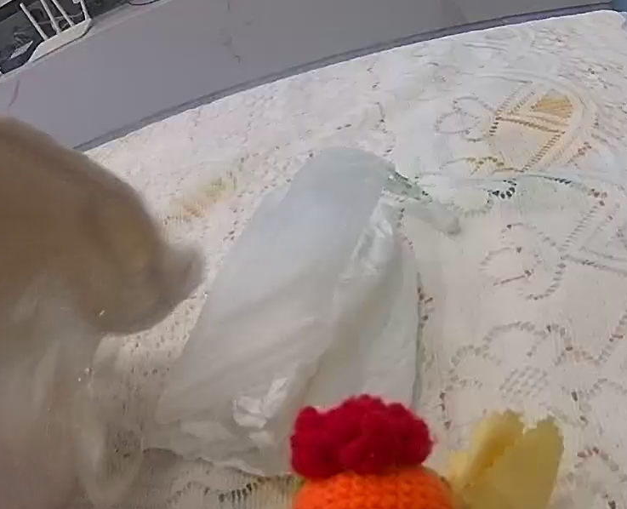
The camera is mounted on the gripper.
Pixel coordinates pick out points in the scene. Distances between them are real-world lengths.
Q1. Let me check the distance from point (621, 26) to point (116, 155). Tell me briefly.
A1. Around 42.0cm, point to point.

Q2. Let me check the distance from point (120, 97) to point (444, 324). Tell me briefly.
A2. Around 164.5cm, point to point.

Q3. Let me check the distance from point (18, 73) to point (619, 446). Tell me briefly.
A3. Around 184.3cm, point to point.

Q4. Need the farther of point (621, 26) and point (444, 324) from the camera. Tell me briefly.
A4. Point (621, 26).

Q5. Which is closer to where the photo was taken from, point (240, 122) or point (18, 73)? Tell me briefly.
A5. Going with point (240, 122).

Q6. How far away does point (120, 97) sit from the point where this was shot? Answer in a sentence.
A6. Point (120, 97) sits about 170.9cm away.

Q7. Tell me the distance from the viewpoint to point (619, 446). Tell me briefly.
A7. 18.4cm or so.

